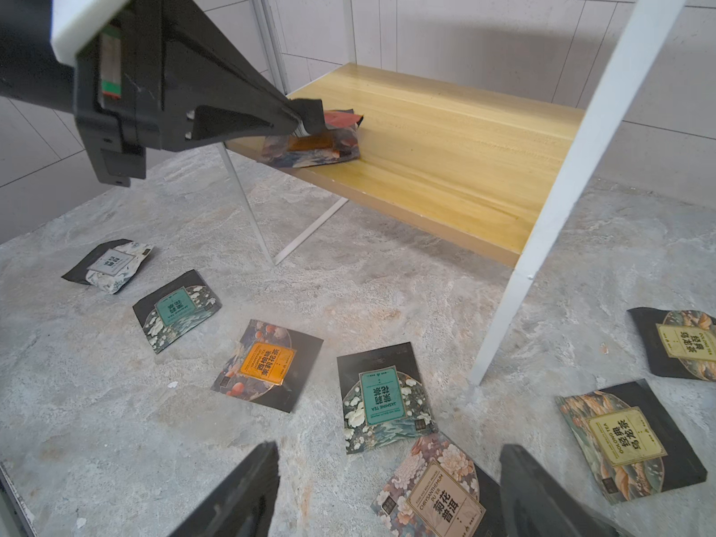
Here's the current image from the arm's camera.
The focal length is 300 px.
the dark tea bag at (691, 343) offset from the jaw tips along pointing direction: 19 cm.
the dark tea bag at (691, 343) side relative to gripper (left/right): Right.
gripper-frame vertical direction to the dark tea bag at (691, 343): Down.
